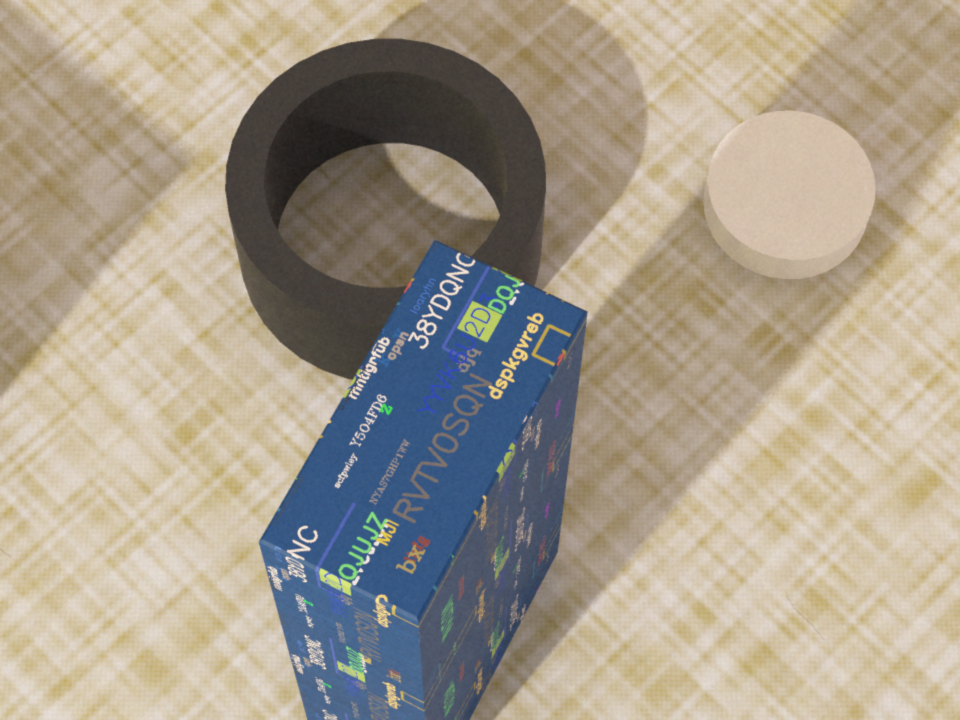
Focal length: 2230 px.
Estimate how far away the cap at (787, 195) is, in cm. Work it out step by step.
Physical size: about 5.7 cm
Edges: (764, 274), (812, 114)
Size in the image = sqrt((812 - 764)^2 + (274 - 114)^2) = 167 px
Distance from the camera = focal length * physical size / size in the image = 2230 * 5.7 / 167 = 76.1 cm
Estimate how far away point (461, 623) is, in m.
0.56
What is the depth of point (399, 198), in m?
0.74
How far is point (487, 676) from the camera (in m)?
0.67
